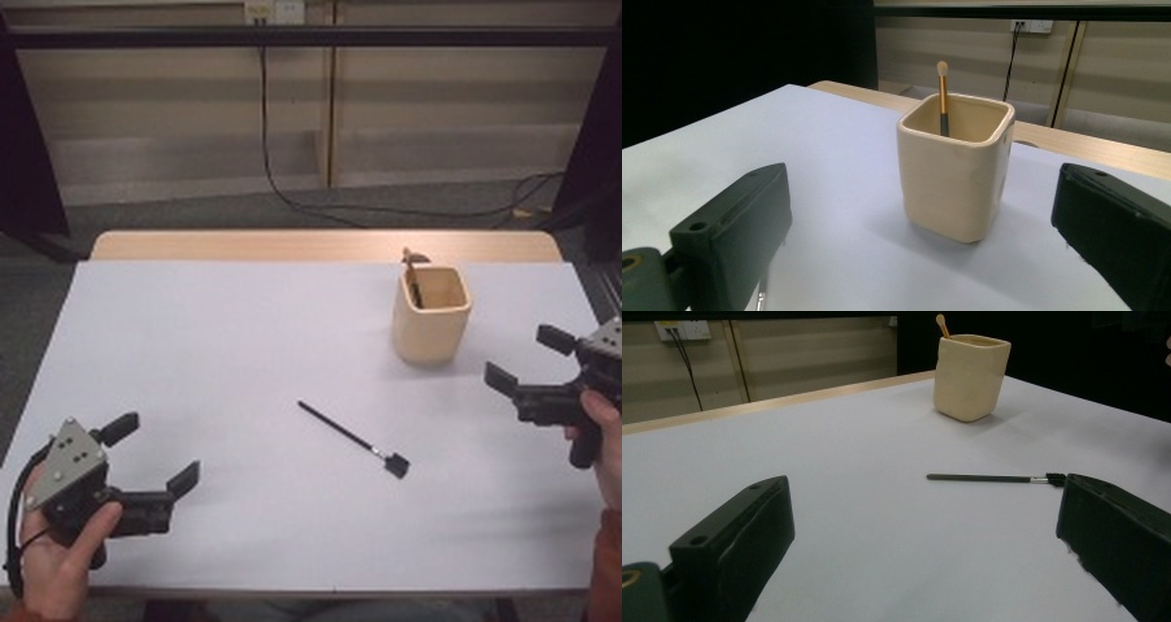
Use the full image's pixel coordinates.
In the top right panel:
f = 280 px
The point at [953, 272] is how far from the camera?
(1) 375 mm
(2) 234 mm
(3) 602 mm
2

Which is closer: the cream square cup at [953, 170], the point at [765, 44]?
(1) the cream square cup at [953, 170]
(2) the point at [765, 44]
1

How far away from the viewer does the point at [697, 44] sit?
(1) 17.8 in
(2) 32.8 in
2

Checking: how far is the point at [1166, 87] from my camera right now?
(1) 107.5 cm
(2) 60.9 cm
1

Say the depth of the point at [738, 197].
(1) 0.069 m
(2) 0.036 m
1

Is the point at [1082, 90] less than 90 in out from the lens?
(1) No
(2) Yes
2

